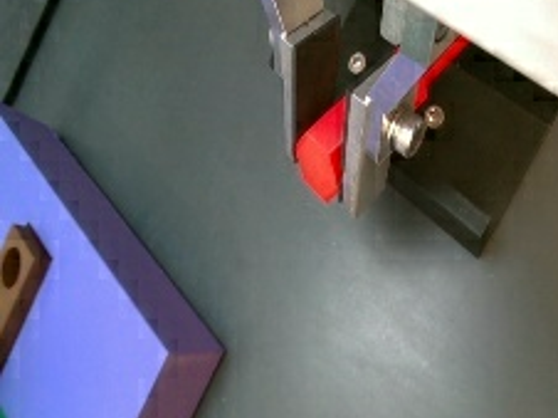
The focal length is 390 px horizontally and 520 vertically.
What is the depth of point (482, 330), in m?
0.189
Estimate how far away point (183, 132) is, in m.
0.277
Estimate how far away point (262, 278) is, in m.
0.238
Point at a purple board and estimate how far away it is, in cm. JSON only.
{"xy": [109, 369], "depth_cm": 20.5}
